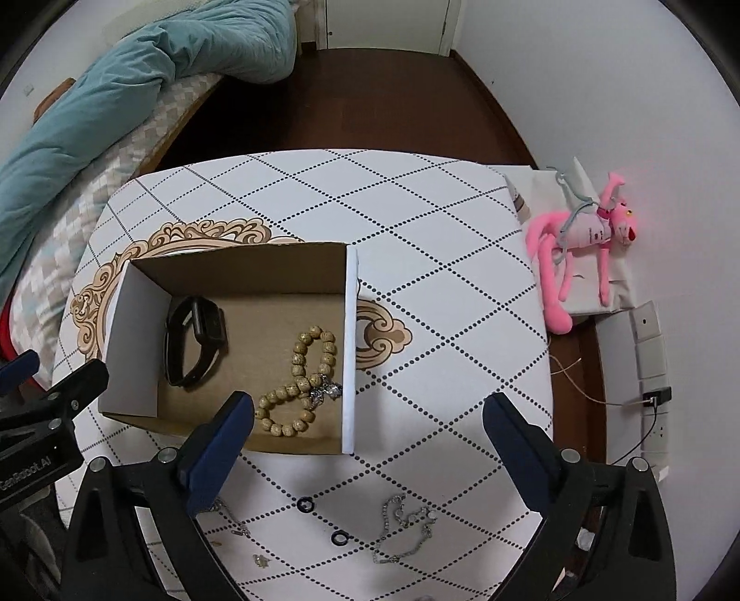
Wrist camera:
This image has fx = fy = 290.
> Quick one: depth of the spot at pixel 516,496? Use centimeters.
17.8 centimeters
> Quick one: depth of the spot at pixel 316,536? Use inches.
6.5 inches
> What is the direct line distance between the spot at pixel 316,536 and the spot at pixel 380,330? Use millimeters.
174 millimeters
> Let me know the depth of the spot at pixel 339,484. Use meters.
0.182 meters
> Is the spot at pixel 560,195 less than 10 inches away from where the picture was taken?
Nope
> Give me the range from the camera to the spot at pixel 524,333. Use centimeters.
22.6 centimeters
